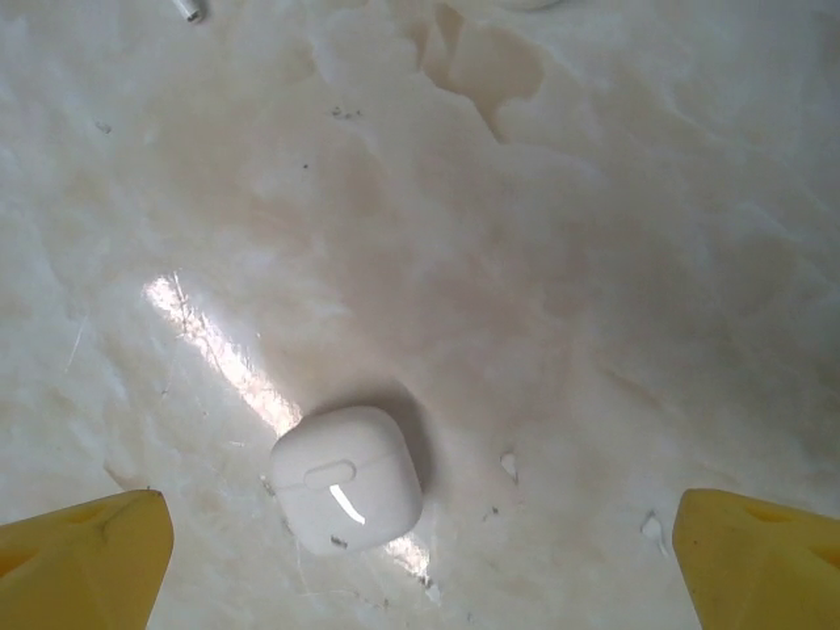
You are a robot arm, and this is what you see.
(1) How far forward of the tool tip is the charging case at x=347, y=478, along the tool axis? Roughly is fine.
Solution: Looks like 5 cm.
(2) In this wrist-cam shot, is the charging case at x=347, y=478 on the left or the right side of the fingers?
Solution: Left, I think.
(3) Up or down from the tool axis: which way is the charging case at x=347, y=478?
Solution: Move the gripper down.
